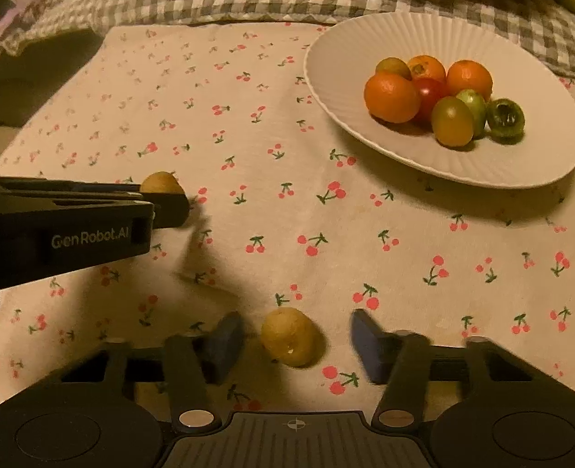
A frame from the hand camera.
Operator: If I'm looking through this camera, how far away is the surface at x=526, y=271? A rough figure will do. Reply in plain English.
Robot: About 162 mm.
Operator: Camera distance of the surface at x=165, y=149? A rough figure will do. Reply in plain English.
Robot: I'd say 252 mm.
Operator: Which one is closer up, the surface at x=53, y=6 or the surface at x=457, y=130? Reply in plain English.
Robot: Going with the surface at x=457, y=130.
Operator: How far from the camera would you say the surface at x=366, y=92 is? A rough figure will do. Reply in plain English.
Robot: Looks like 197 mm.
Operator: Tell me the distance from the viewpoint to the surface at x=187, y=229. A rough figure will do. Reply in plain English.
Robot: It's 207 mm away.
Operator: Looking at this photo, what's the depth of the surface at x=84, y=16? A rough figure will do. Reply in plain English.
Robot: It's 425 mm away.
Operator: Estimate, in the real 3D scene, the distance from the surface at x=53, y=6 to the surface at x=457, y=130. A rough figure will do. Reply in plain English.
Robot: approx 909 mm
Operator: Can you measure the surface at x=366, y=92 to the surface at x=84, y=16? A rough figure will do. Reply in plain English.
Robot: 548 mm or so.
